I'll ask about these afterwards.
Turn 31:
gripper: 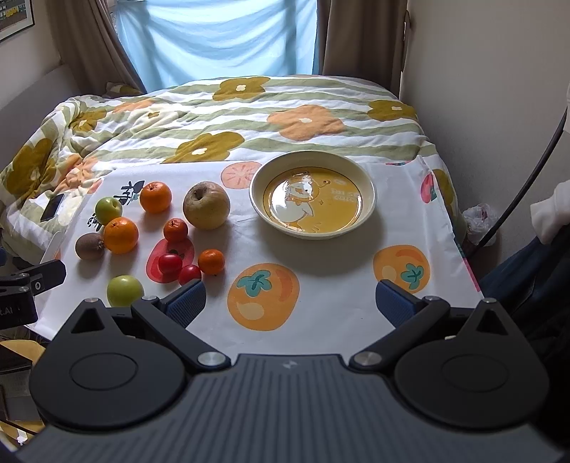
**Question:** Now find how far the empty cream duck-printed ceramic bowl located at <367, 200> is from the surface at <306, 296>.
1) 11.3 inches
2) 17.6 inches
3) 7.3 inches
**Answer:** 3) 7.3 inches

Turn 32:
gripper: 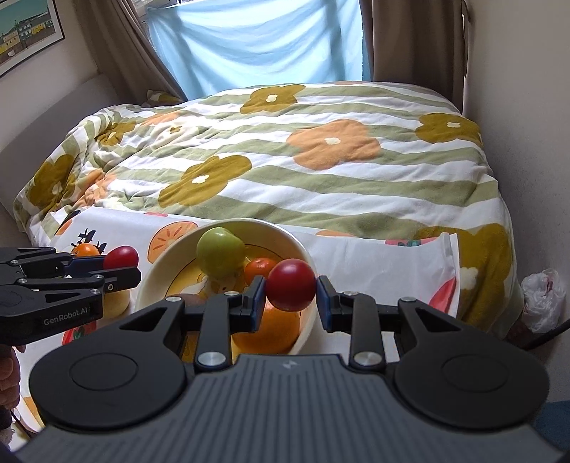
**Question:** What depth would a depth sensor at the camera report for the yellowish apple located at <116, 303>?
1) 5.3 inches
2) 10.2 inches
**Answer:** 2) 10.2 inches

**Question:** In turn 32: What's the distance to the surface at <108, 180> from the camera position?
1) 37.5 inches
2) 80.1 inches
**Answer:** 1) 37.5 inches

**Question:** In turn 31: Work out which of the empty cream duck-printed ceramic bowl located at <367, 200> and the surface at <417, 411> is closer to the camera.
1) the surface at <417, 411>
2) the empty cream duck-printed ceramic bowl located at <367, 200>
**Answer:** 1) the surface at <417, 411>

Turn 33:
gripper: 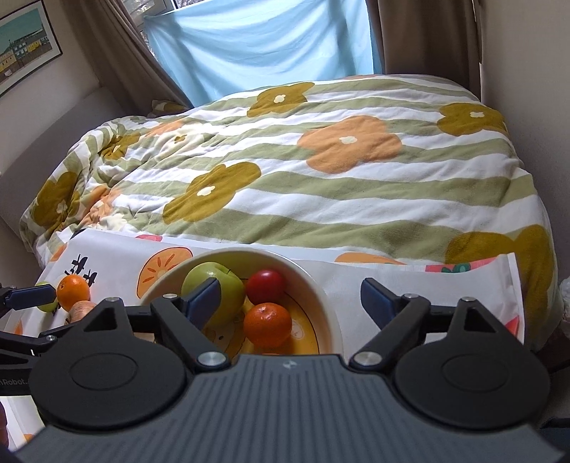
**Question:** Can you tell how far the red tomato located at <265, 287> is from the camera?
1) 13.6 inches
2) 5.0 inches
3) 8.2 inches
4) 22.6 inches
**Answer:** 3) 8.2 inches

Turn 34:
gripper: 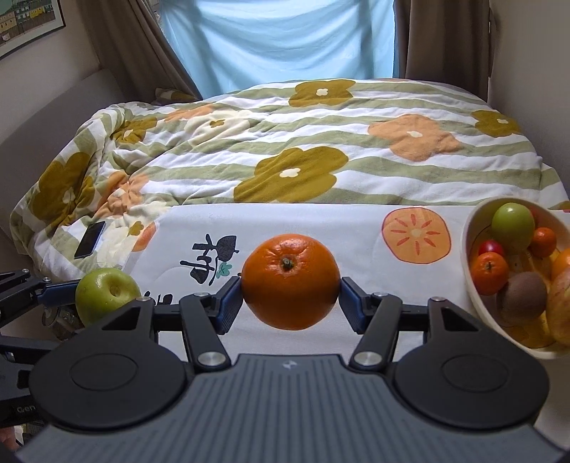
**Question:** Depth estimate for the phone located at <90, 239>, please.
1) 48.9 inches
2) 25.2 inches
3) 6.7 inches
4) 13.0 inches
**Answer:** 2) 25.2 inches

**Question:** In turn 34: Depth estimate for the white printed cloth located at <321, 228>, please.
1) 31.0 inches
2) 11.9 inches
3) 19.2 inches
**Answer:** 2) 11.9 inches

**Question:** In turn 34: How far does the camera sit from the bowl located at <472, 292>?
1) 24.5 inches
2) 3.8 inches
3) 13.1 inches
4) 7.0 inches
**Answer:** 4) 7.0 inches

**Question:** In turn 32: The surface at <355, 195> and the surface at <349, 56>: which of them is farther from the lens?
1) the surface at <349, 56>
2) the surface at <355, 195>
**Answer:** 1) the surface at <349, 56>

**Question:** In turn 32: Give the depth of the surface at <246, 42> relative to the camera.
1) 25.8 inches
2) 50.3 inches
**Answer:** 2) 50.3 inches

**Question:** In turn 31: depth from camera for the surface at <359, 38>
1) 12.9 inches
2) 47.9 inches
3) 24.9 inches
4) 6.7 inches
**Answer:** 2) 47.9 inches

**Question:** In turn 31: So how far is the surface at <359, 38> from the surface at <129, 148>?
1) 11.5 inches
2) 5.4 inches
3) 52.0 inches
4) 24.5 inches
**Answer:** 3) 52.0 inches

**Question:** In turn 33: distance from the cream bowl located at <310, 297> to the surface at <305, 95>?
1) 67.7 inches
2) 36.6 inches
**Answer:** 2) 36.6 inches

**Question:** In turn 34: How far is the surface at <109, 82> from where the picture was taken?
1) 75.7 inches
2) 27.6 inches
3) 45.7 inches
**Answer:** 3) 45.7 inches

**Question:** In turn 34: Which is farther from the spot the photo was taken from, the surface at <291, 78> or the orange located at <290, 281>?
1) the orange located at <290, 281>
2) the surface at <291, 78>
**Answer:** 2) the surface at <291, 78>

